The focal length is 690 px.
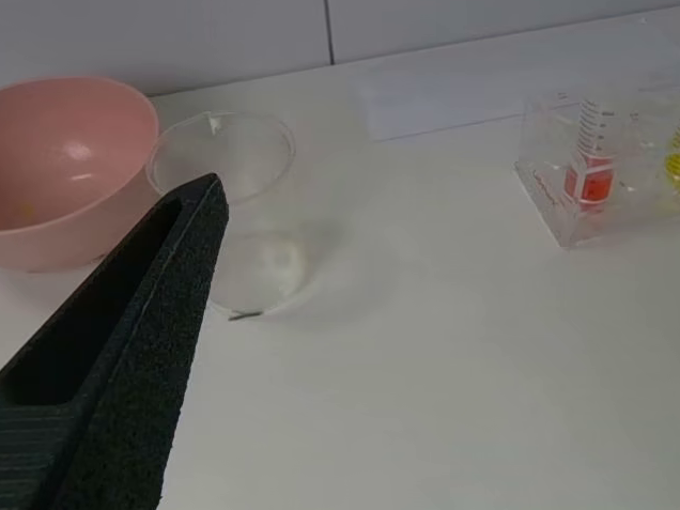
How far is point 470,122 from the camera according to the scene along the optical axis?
0.53 metres

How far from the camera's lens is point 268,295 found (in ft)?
1.48

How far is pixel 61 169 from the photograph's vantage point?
1.699ft

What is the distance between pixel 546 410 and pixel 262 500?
161 millimetres

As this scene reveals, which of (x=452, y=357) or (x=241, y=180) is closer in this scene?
(x=452, y=357)

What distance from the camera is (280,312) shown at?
1.458 ft

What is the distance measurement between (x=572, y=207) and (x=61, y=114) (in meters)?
0.36

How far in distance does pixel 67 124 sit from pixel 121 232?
111 millimetres

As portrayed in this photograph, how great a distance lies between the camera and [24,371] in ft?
0.27

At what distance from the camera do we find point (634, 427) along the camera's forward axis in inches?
14.54

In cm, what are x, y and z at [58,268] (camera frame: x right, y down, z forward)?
(-17.7, 0.8, 47.3)

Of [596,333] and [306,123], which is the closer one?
[596,333]

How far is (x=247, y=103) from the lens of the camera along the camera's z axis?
57.3 cm

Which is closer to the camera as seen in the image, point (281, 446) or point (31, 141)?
point (281, 446)

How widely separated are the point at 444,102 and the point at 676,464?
32.0 cm

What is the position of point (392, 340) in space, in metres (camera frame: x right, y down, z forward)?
(0.034, 0.051, 0.422)

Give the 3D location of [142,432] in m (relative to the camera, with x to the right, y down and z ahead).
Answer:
(-0.024, 0.022, 0.090)

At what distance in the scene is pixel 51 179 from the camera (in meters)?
0.52

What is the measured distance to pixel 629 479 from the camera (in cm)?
35.3

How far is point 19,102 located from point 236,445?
287 millimetres

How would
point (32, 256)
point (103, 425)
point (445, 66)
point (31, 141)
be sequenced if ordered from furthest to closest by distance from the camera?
1. point (445, 66)
2. point (31, 141)
3. point (32, 256)
4. point (103, 425)

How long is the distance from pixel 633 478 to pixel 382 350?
0.518ft

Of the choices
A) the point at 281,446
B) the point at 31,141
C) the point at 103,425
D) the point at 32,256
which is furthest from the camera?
the point at 31,141
